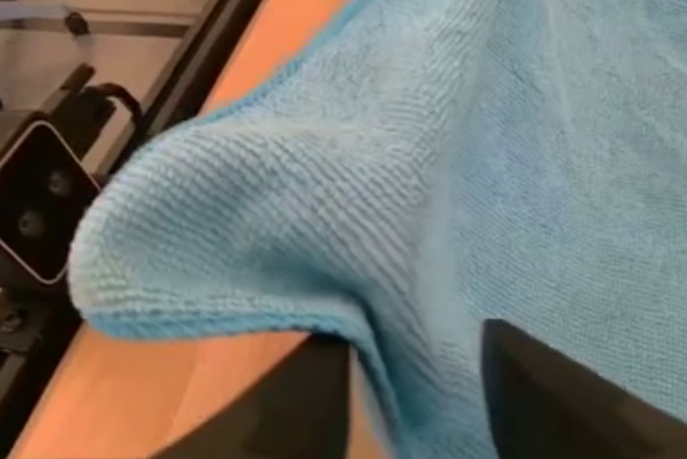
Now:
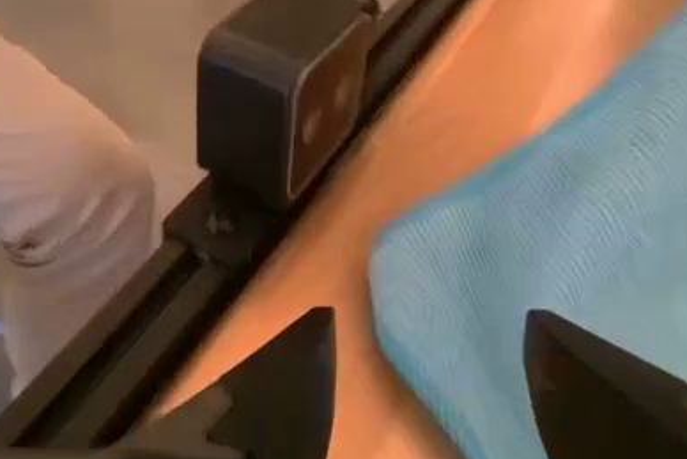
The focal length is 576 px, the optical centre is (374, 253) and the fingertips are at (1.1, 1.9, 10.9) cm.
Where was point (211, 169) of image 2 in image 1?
[1, 285]
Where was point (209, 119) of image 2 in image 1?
out of view
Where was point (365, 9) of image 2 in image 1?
[39, 116]
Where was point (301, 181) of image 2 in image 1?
[58, 269]
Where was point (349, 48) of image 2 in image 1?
[43, 150]
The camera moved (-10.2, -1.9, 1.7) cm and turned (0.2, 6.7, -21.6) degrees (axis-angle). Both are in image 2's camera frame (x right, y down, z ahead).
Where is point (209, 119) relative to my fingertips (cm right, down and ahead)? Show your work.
Same point in image 1: out of view, so can't triangulate
Estimated depth ~ 14.3 cm
Right of the camera = (x - centre x) * depth / focal length = (209 - 374) * 14.3 / 576 = -4.1 cm
Down from the camera = (y - centre y) * depth / focal length = (119 - 253) * 14.3 / 576 = -3.3 cm
From the fingertips = (right, down, depth) - fingertips = (-4.1, -3.3, 14.3) - (1.1, 1.9, 10.9) = (-5.2, -5.2, 3.4) cm
Between the fingers? no
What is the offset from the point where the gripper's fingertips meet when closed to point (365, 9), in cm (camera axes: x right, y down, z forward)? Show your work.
Same point in image 1: (39, 116)
Lens distortion: small
Corrected for the turn = (39, 116) rotated by (-0.2, -6.7, 21.6) degrees = (26, -27)
Shift in x = 26 - 365 = -339 px
Pixels from centre = 26 - 374 = -348 px
Depth = (focal length * move right - pixels from centre * move ahead) / shift = (576 * (-10.2) - (-348) * 1.7) / (-339) = (-5875.2 - (-591.6)) / (-339) = -5283.6 / (-339) = 15.6 cm
Right of the camera = (x - centre x) * depth / focal length = (365 - 374) * 15.6 / 576 = -0.2 cm
Down from the camera = (y - centre y) * depth / focal length = (9 - 253) * 15.6 / 576 = -6.6 cm
From the fingertips = (right, down, depth) - fingertips = (-0.2, -6.6, 15.6) - (1.1, 1.9, 10.9) = (-1.3, -8.5, 4.7) cm
Between the fingers? no
